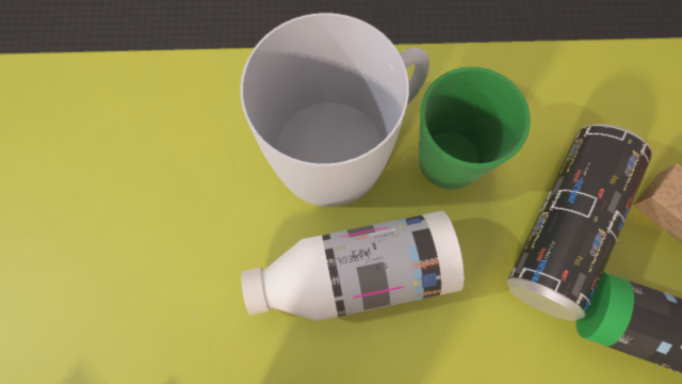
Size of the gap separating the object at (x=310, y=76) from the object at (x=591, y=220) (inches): 4.4
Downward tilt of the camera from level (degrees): 74
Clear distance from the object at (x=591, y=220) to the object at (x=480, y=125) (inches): 1.8
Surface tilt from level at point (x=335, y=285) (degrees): 21
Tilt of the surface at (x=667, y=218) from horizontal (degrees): 90
